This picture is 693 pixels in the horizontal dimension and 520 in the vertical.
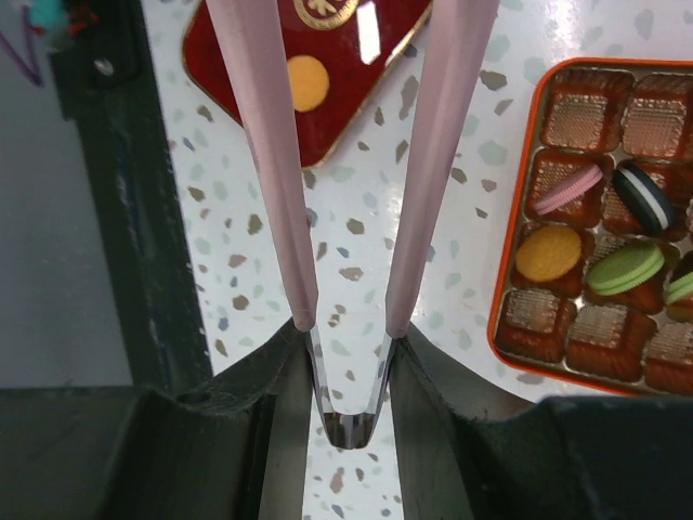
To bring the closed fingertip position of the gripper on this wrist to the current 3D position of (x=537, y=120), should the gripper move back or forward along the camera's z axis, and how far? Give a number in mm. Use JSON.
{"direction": "forward", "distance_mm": 89}

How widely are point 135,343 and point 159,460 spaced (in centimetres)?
48.3

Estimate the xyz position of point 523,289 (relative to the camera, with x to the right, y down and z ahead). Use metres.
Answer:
(0.108, 0.015, 0.274)

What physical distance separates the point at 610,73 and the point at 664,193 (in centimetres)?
7.3

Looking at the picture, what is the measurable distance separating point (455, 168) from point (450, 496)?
0.279 metres

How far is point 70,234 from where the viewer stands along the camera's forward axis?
467 mm

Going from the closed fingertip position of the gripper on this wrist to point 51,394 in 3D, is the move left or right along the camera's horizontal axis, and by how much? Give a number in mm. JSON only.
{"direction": "left", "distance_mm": 23}

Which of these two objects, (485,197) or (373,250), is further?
(373,250)

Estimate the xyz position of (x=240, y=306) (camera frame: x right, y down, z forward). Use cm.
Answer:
(-10.9, 3.7, 40.6)

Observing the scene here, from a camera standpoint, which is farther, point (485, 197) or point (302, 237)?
point (485, 197)

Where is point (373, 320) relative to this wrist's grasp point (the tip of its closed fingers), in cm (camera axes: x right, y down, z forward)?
(1.6, 2.7, 21.0)

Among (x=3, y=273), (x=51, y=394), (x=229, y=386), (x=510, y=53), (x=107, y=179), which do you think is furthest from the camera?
(x=3, y=273)

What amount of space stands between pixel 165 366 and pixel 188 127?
0.247 meters

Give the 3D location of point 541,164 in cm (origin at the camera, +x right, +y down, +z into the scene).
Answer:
(11.5, -6.3, 26.1)

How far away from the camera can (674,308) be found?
244mm

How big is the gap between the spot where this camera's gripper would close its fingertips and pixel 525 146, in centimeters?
16.0

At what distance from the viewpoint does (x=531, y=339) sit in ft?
0.900

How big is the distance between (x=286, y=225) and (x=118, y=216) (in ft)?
1.388

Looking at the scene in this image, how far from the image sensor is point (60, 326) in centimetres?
50.5

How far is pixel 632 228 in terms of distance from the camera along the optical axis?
0.245m

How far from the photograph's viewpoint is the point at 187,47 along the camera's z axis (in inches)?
14.05

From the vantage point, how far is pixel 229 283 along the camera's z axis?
40.7cm

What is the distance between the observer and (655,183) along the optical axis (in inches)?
9.42

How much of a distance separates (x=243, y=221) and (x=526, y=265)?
0.803 ft

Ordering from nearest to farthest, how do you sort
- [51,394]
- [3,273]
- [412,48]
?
[51,394], [412,48], [3,273]

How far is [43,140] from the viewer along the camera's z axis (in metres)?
0.457

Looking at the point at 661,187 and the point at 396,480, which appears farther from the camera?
the point at 396,480
